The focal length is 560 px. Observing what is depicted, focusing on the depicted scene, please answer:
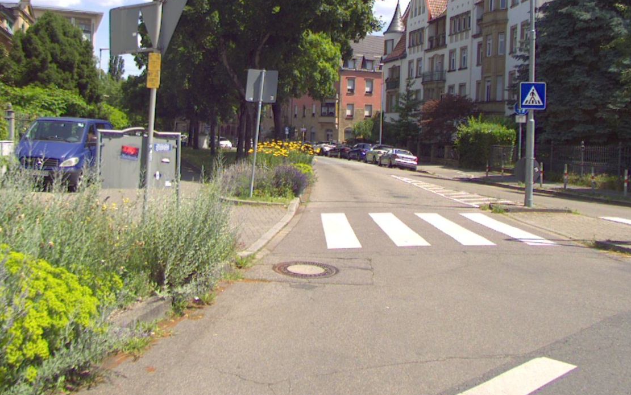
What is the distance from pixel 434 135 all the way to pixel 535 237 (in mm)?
38480

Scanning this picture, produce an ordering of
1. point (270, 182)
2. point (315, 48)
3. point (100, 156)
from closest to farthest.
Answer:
point (100, 156), point (270, 182), point (315, 48)

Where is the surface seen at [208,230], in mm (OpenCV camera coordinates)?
(-1723, 505, 8992)

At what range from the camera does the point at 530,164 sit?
30.1m

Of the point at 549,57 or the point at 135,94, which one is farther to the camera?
the point at 135,94

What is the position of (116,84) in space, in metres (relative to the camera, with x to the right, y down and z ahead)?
(-19.39, -10.53, 52.61)

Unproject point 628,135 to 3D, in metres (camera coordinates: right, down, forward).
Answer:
(13.56, -2.71, 26.72)

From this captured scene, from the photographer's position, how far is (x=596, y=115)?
88.5 feet

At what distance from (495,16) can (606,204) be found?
31567 mm

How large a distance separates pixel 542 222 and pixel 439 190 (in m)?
6.98

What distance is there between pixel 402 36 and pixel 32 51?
5042 cm

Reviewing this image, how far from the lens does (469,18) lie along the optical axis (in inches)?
2045

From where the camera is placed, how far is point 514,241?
8939 mm

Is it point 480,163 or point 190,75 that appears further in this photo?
point 480,163

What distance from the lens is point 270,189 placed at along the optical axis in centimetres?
1368

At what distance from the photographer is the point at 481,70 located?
50282mm

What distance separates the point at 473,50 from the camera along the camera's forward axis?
51156 millimetres

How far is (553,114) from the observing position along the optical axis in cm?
2890

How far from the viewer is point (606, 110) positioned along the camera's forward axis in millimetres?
26206

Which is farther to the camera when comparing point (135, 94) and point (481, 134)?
point (135, 94)

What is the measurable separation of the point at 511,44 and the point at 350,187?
30.9m

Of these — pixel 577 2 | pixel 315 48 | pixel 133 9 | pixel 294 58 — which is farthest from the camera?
pixel 315 48

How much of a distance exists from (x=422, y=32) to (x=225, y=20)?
42801 millimetres
